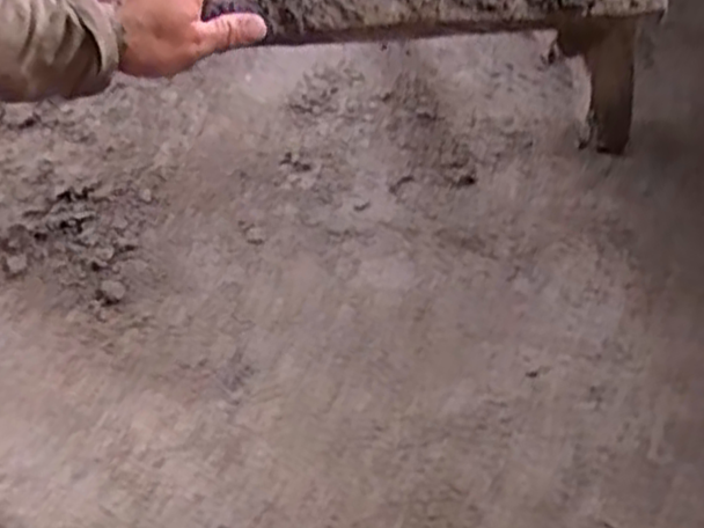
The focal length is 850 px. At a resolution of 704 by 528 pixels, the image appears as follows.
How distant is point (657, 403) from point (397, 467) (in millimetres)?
232

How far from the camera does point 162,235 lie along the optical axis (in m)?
0.805

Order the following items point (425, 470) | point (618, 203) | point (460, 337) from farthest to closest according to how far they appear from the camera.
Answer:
point (618, 203) → point (460, 337) → point (425, 470)

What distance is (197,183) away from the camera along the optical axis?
2.781 feet

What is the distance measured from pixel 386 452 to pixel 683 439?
248 mm

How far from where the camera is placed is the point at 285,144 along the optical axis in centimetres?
88.0

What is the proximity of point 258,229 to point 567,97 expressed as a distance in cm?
38.2

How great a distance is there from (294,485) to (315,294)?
0.587ft

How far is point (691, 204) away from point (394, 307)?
0.349 metres

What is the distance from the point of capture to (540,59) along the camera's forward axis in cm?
95.1

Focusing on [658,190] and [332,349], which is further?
[658,190]

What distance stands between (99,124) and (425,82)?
357 millimetres

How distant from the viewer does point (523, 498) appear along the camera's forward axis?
0.668m

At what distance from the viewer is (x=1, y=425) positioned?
0.692 metres

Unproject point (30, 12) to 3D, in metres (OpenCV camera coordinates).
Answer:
(-0.195, -0.153, 0.517)

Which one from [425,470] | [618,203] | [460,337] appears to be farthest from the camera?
[618,203]

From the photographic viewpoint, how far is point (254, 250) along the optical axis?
2.635ft

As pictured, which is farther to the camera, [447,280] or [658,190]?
[658,190]

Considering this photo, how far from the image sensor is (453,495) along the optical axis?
0.671 metres

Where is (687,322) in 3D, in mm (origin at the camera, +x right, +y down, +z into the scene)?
(309, 54, 780)

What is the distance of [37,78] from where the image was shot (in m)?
0.545

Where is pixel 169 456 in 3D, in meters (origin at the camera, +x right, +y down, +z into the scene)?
(-0.145, 0.153, 0.680)

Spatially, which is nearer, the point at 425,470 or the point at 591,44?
the point at 425,470
